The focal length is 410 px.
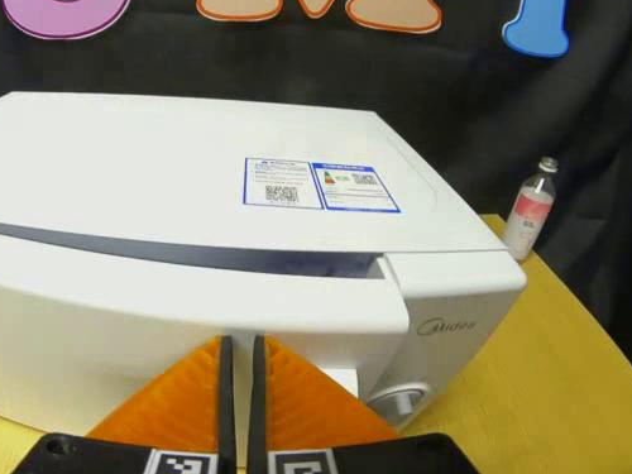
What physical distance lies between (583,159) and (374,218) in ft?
2.274

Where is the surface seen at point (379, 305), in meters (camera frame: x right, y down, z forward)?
(0.025, 0.030, 0.152)

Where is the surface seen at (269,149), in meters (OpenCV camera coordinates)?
(-0.029, -0.063, 0.249)

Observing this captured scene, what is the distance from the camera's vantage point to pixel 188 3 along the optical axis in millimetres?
449

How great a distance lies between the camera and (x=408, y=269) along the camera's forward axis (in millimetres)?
168

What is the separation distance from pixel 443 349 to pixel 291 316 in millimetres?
100

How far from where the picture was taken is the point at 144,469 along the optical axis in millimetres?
68

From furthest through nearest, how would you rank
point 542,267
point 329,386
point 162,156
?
point 542,267
point 162,156
point 329,386

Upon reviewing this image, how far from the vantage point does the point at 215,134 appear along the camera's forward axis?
25.9cm

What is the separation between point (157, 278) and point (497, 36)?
606 millimetres

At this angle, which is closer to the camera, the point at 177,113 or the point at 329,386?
the point at 329,386

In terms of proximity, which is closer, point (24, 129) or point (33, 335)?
point (33, 335)

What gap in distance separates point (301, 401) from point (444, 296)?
8.3 cm

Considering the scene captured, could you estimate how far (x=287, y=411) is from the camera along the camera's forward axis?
0.104 m

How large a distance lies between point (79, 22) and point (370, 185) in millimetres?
558

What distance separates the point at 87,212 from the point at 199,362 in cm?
9.3

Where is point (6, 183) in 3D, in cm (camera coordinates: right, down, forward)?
(-15.8, -2.5, 16.2)

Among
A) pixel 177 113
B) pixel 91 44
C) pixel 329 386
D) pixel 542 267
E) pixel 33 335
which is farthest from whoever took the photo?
pixel 542 267

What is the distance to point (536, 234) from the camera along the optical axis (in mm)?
546

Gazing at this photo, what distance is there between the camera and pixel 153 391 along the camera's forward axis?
0.348 feet

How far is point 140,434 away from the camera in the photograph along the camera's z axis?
0.086 metres

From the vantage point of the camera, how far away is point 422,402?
0.813ft

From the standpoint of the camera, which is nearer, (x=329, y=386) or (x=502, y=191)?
(x=329, y=386)
